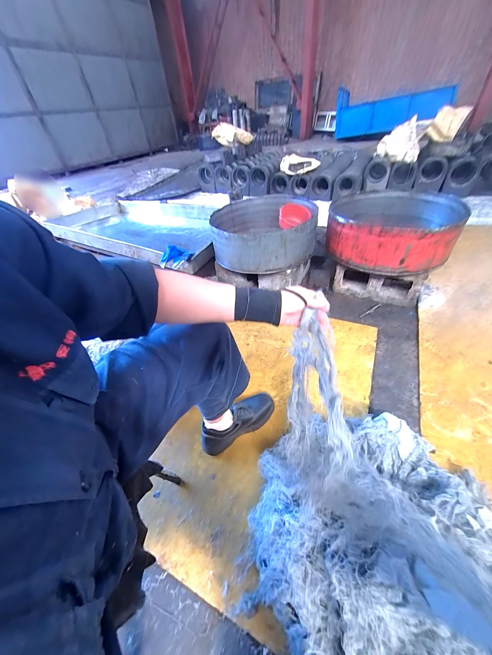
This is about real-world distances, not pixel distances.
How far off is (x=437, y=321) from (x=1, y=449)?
134.3 cm

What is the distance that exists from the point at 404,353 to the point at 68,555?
1090 millimetres

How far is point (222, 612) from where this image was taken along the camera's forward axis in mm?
522

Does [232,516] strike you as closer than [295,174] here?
Yes

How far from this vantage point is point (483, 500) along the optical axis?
23.10 inches

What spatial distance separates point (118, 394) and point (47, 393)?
17.6cm

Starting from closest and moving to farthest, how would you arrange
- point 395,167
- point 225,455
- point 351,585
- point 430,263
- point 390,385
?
1. point 351,585
2. point 225,455
3. point 390,385
4. point 430,263
5. point 395,167

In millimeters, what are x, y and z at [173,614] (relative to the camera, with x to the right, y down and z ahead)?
(-158, 627, 530)

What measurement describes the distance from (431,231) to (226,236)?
811 mm

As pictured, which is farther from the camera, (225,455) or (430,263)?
(430,263)

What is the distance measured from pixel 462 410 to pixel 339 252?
760 mm

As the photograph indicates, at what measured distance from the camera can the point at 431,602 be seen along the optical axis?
28.0 cm

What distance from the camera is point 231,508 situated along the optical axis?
0.657 m

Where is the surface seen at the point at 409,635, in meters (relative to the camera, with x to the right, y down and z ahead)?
(0.230, 0.433, 0.341)

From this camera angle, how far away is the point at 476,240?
151.5 centimetres

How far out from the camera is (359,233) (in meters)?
1.012

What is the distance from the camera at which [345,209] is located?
1.407 meters

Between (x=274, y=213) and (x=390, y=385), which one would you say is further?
(x=274, y=213)

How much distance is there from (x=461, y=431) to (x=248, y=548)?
69.2cm

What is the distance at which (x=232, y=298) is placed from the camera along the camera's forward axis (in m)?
0.417

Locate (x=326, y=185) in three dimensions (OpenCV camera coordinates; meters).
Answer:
(0.778, -1.369, 2.347)

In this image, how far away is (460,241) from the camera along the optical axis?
151.9cm

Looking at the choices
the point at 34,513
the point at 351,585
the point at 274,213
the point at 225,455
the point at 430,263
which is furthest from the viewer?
the point at 274,213
